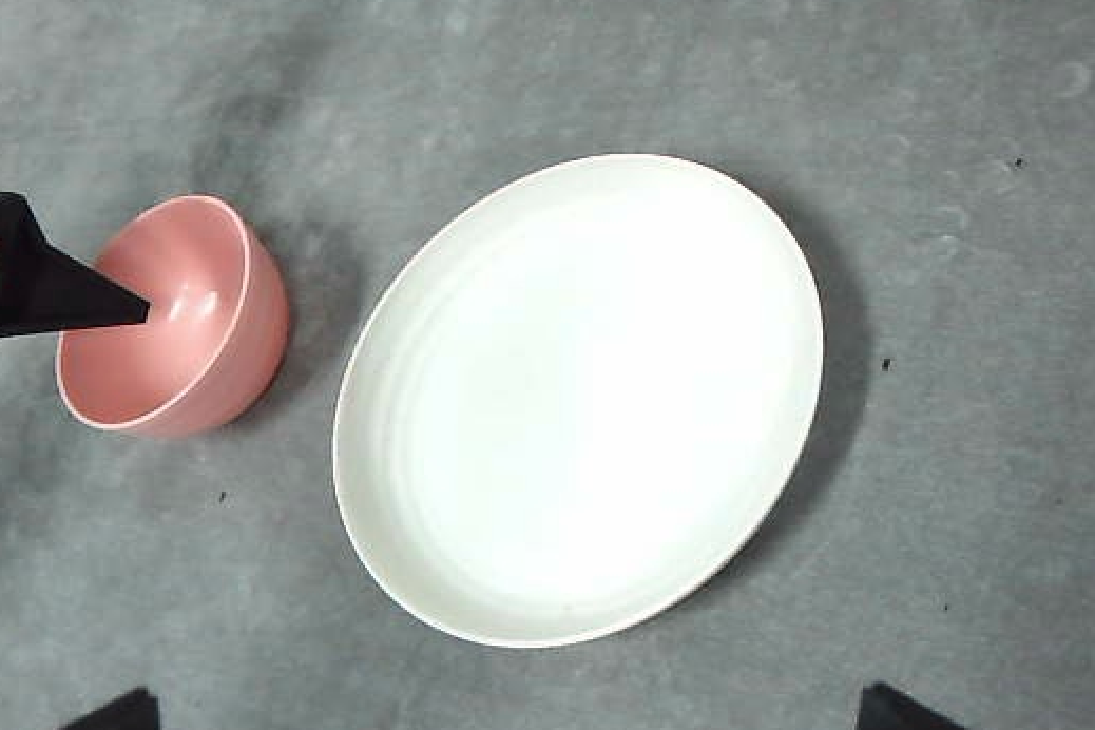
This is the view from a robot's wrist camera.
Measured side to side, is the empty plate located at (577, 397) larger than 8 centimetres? yes
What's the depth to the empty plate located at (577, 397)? around 373 millimetres
